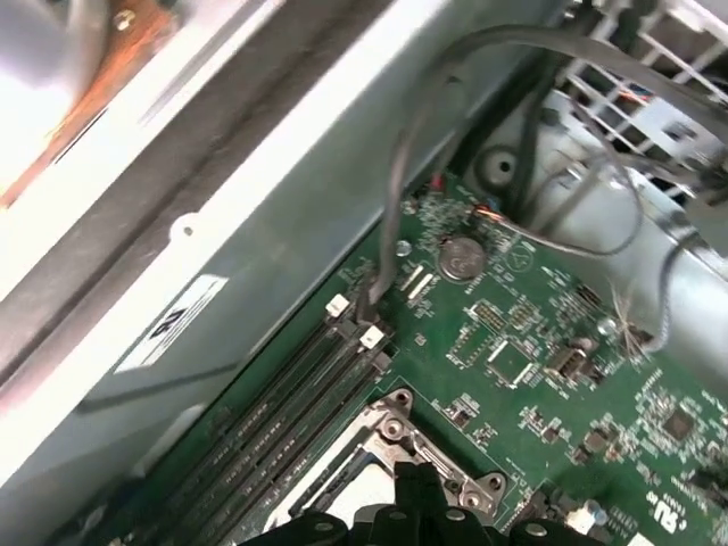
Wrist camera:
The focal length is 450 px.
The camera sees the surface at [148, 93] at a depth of 9.6 in.
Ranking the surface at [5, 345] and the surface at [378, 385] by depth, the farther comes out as the surface at [378, 385].
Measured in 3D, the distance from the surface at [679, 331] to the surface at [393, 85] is 7.8 in.
